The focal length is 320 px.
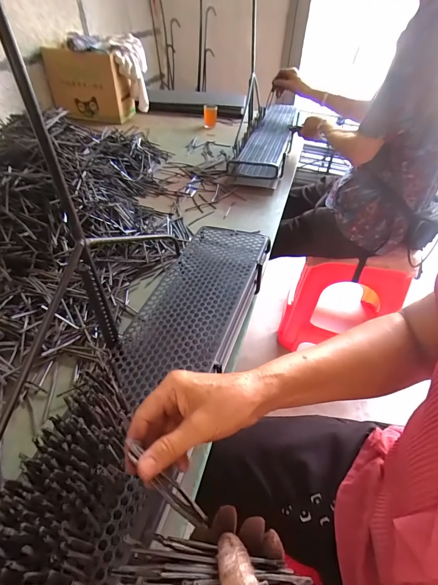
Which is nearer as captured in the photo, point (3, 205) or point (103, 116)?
point (3, 205)

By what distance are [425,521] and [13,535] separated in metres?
0.31

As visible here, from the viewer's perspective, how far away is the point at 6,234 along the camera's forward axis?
1.968ft

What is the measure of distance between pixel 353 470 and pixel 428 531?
18.6cm

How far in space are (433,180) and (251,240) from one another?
1.810 feet

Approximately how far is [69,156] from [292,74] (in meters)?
0.91

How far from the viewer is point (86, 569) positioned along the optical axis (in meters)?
0.26

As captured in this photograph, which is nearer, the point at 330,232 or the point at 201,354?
the point at 201,354

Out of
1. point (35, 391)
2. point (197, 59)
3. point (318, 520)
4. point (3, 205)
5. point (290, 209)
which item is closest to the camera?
point (318, 520)

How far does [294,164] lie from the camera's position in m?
1.19

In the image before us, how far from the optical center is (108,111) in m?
1.34

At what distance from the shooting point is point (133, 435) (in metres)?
0.27

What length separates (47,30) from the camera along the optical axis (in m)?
1.31

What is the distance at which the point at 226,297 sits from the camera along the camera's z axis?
500 mm

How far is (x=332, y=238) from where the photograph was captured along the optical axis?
2.972ft

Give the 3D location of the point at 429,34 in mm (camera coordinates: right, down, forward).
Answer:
(441, -542, 665)

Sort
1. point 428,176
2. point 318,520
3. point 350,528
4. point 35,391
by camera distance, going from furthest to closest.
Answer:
point 428,176
point 35,391
point 318,520
point 350,528

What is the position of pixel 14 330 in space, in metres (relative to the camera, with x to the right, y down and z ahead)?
(-0.341, 0.064, 0.528)

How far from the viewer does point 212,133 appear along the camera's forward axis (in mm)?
1356

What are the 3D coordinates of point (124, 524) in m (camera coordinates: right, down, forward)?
(-0.086, 0.210, 0.288)

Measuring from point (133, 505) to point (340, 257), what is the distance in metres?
0.84

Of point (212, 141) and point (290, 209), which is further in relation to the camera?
point (212, 141)

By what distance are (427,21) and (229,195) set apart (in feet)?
1.80
